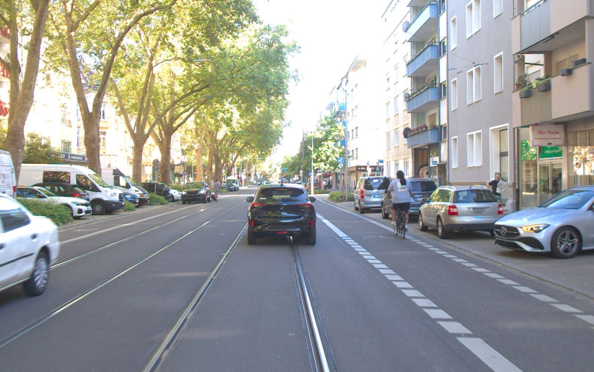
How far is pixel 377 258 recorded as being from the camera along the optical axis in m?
12.7

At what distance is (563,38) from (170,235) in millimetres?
15532

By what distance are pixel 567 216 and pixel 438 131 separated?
28683 millimetres

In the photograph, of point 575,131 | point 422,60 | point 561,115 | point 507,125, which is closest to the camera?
point 561,115

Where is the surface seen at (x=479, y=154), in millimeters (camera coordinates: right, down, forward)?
(9908, -1644, 32906)

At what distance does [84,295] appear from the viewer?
823 cm

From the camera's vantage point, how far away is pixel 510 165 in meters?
30.2

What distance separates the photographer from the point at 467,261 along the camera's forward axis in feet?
41.2

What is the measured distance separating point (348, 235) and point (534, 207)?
219 inches

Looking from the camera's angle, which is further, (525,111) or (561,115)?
(525,111)

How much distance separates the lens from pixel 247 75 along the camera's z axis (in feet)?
150

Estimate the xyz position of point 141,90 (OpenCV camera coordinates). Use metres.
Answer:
(-12.64, -7.44, 48.66)

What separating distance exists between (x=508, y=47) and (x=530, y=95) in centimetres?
639

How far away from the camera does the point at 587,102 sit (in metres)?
18.7

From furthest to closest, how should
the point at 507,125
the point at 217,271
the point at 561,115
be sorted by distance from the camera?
the point at 507,125 → the point at 561,115 → the point at 217,271

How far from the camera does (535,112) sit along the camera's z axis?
22.3m

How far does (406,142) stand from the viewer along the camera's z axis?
5141 centimetres

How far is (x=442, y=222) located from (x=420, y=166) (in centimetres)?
3113

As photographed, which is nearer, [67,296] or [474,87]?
[67,296]

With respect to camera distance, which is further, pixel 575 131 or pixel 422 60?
pixel 422 60

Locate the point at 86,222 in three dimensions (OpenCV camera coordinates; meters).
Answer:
(-8.82, 1.44, 25.06)

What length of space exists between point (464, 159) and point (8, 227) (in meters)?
30.6

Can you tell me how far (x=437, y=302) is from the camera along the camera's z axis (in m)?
8.05
